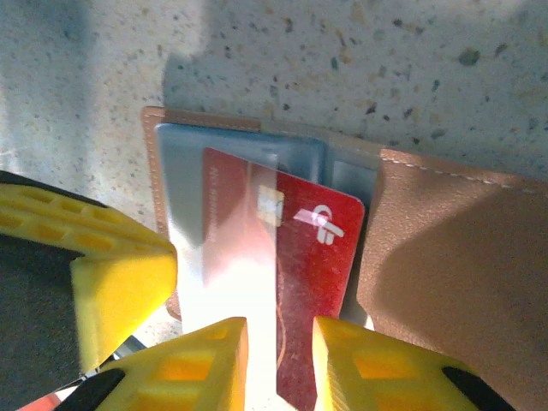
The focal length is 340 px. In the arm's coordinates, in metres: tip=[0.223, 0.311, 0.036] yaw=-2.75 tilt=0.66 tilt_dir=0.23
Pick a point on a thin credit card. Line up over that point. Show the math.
Thin credit card: pixel (280, 231)
Where the gripper would land: (304, 311)
Gap right in the image ≈ -0.008 m
Gap up in the image ≈ 0.025 m
Image right, in the arm's axes = (cos(yaw), sin(yaw)) = (cos(-2.75), sin(-2.75)) = (-0.924, -0.382)
Image up, in the arm's axes = (-sin(yaw), cos(yaw)) = (0.382, -0.924)
Move = gap right · image right + gap up · image up = -0.008 · (-0.924, -0.382) + 0.025 · (0.382, -0.924) = (0.017, -0.020) m
New position = tip + move = (0.223, 0.311) + (0.017, -0.020) = (0.240, 0.291) m
Length of the move = √(0.017² + (-0.020)²) = 0.026 m
Lined up already (within 0.02 m)? 0.026 ≥ 0.02, so no
